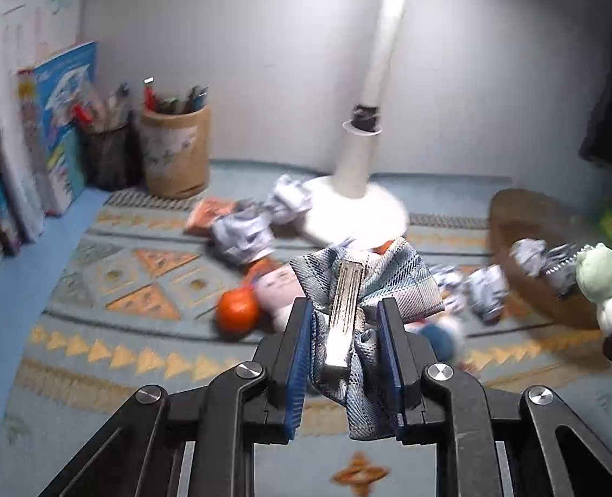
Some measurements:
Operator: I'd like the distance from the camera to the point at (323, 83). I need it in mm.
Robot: Roughly 421 mm.
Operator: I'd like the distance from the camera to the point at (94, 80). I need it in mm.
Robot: Roughly 378 mm.
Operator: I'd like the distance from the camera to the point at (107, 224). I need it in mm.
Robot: Roughly 378 mm.
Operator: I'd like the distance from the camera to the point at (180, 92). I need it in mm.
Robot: Roughly 418 mm.
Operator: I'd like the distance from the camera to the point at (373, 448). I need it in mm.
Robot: Roughly 230 mm.
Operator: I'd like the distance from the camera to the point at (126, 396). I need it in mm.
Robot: Roughly 234 mm.
